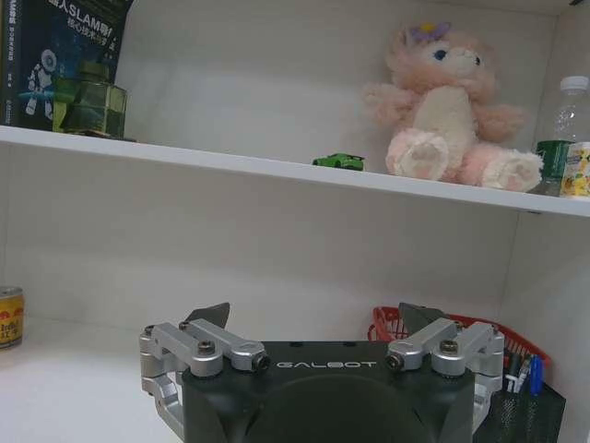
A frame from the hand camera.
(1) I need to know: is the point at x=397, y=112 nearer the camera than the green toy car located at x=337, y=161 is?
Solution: no
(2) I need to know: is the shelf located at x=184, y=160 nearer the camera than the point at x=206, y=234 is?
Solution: yes
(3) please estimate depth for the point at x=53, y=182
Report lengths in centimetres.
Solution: 68.5 centimetres
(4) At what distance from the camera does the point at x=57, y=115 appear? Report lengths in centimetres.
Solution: 54.8 centimetres
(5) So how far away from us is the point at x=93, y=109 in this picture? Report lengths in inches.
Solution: 21.3 inches
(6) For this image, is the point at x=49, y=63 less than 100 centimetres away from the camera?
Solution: yes
